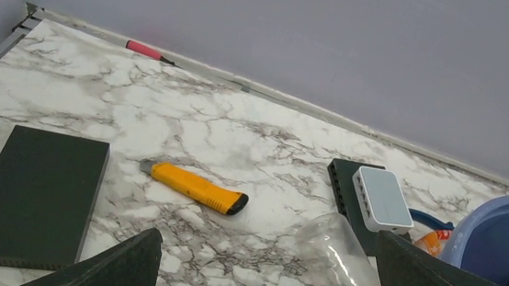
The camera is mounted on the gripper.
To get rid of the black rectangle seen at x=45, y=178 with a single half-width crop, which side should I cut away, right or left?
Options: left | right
left
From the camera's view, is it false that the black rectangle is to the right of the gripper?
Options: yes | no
yes
